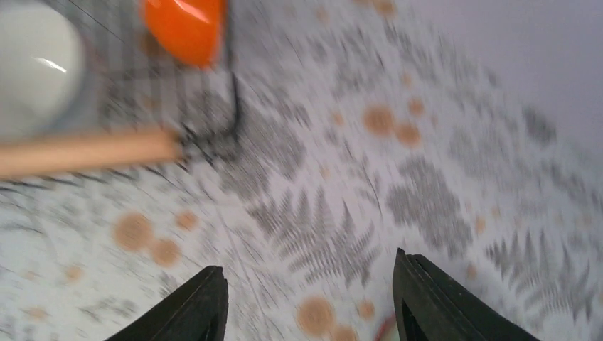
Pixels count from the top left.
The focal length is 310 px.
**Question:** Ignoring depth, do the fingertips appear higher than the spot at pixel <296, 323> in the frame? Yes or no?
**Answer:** Yes.

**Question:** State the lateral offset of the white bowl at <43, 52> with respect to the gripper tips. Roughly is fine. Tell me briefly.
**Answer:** 245 mm to the left to line up with the white bowl at <43, 52>.

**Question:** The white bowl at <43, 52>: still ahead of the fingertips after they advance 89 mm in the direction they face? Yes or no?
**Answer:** Yes

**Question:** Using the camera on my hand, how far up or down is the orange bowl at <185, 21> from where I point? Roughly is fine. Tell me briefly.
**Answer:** It's 78 mm up.

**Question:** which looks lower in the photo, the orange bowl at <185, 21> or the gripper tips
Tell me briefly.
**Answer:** The gripper tips are lower in the photo.

